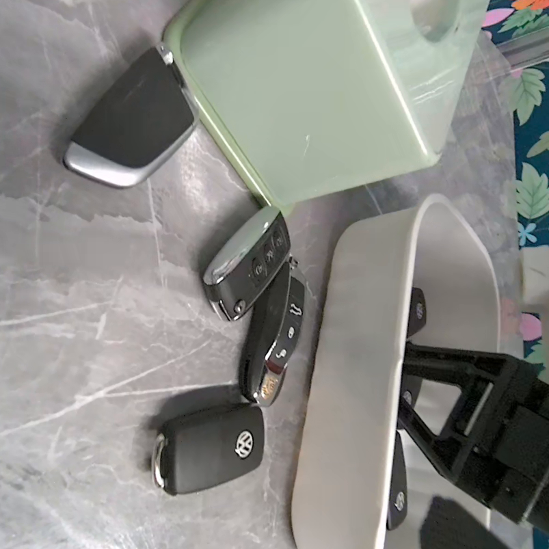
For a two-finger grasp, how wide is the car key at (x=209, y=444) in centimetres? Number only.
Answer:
3.5
